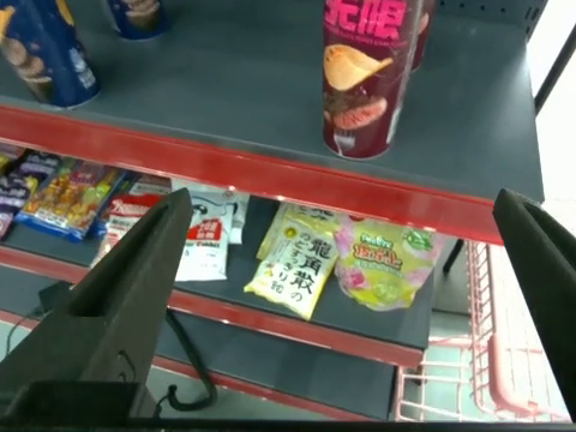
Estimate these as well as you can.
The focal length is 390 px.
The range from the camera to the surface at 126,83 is 429 mm.
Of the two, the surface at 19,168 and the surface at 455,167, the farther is the surface at 19,168.
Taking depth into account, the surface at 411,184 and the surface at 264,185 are 130 mm apart.
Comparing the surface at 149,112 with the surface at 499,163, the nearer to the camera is the surface at 499,163.
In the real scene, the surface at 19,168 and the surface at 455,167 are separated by 950 mm, point to point.
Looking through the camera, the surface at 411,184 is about 330 mm away.
